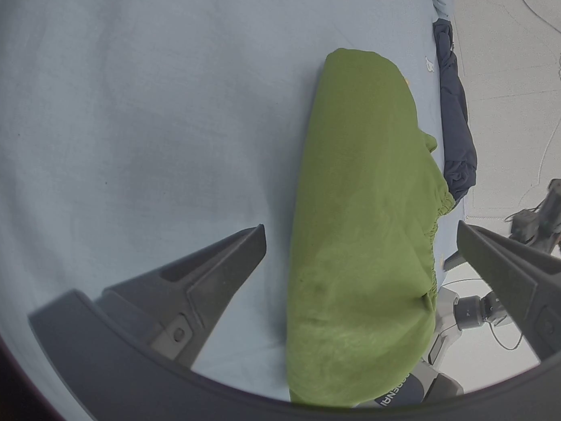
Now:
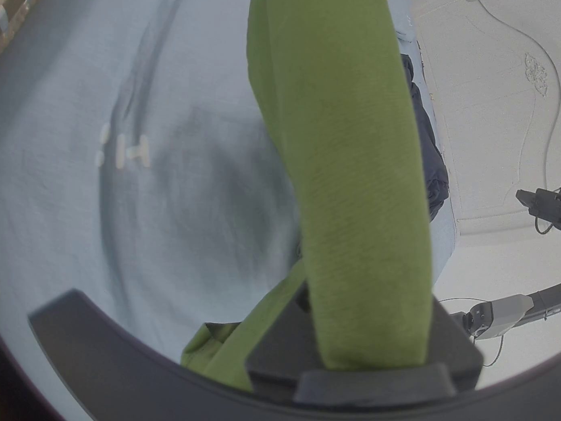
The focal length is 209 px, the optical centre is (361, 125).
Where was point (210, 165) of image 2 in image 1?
[204, 1]
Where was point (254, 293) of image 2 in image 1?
hidden
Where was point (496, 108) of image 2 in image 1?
[525, 103]
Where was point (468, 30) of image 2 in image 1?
[505, 19]
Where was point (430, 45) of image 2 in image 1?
[462, 29]
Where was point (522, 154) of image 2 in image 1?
[545, 155]
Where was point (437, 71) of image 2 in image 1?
[467, 55]
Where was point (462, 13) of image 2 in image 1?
[501, 2]
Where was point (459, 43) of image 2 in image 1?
[494, 31]
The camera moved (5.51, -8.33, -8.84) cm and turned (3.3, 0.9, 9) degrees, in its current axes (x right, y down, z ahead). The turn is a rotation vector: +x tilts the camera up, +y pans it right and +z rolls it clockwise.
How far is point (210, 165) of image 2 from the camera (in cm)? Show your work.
Same point in image 1: (204, 1)
Lens distortion: too large to triangulate
Depth ≈ 17.1 cm
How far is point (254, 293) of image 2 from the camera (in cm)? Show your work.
Same point in image 1: hidden, so can't triangulate
Depth ≈ 16.3 cm
